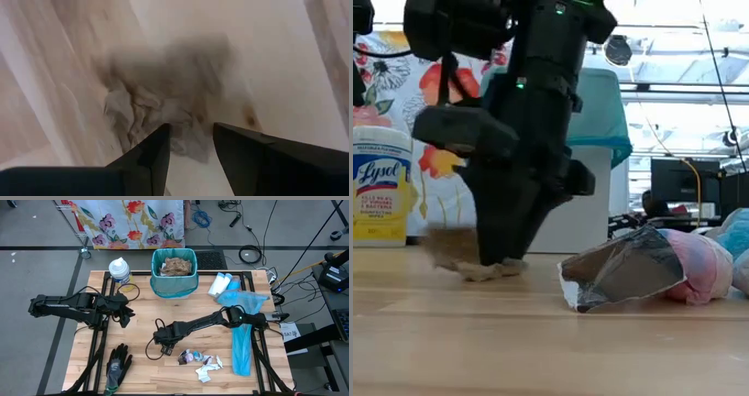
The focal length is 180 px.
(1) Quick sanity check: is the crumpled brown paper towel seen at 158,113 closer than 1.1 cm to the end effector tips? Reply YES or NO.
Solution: NO
